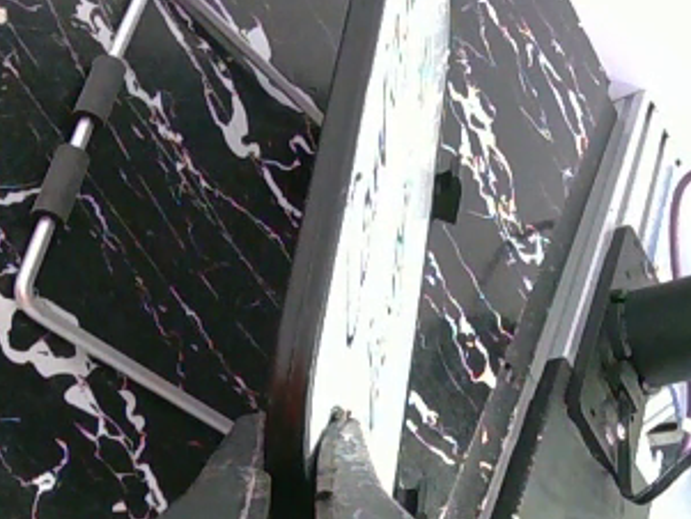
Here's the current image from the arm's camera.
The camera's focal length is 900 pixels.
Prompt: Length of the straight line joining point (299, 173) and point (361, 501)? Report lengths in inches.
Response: 10.7 inches

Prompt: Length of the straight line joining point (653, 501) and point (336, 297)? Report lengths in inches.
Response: 19.4 inches

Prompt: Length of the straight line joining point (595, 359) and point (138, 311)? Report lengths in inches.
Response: 12.8 inches

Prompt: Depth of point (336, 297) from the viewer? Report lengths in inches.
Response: 5.0 inches

